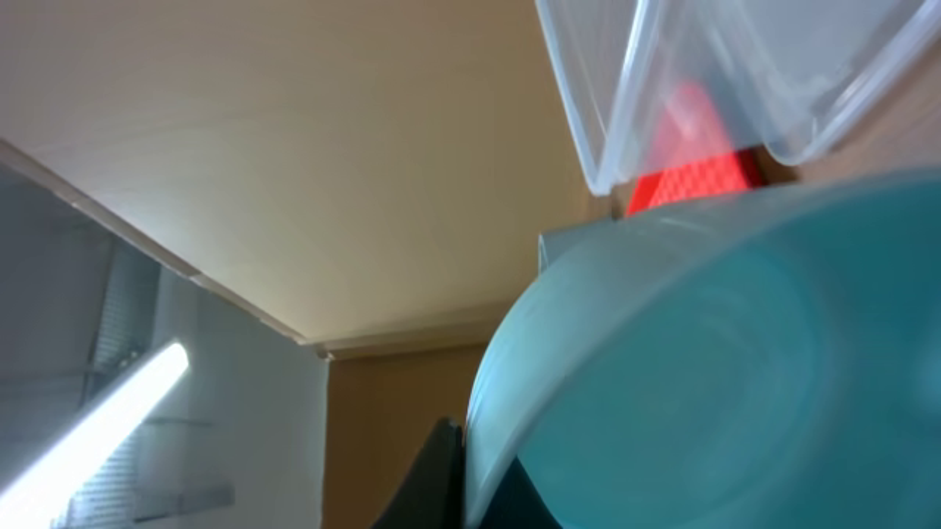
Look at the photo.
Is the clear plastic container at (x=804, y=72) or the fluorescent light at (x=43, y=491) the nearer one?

the clear plastic container

